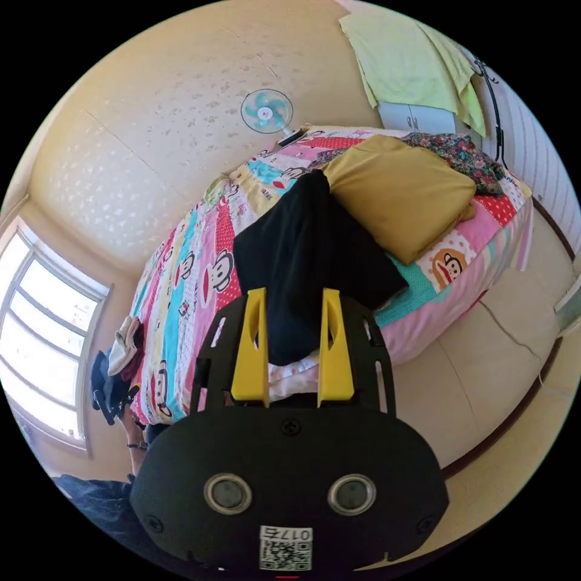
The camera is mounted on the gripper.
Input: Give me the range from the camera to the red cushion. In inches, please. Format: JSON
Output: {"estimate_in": null}
Input: Does the mustard cushion sit beyond the 7 in mark from the camera? Format: JSON
Output: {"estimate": true}
Input: Are the camera and pixel (218, 287) less than 27 in apart? Format: JSON
Output: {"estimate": true}
